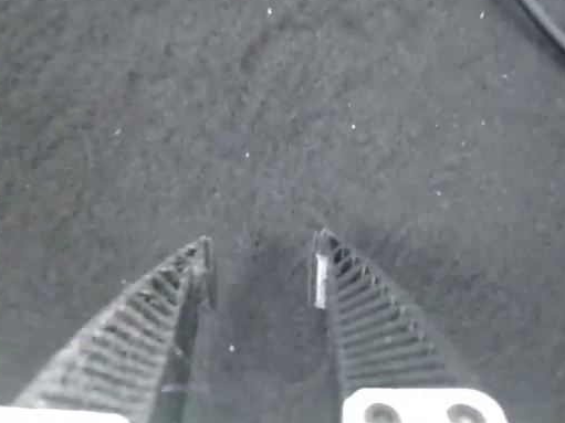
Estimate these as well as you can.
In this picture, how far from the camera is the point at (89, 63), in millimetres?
137 millimetres
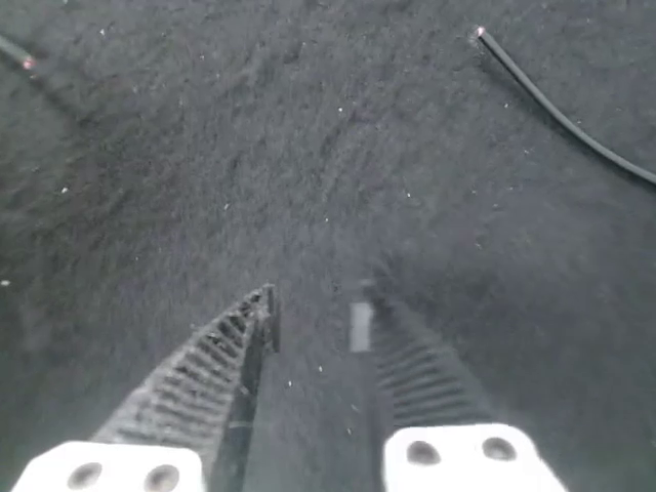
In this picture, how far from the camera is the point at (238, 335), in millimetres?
107 millimetres
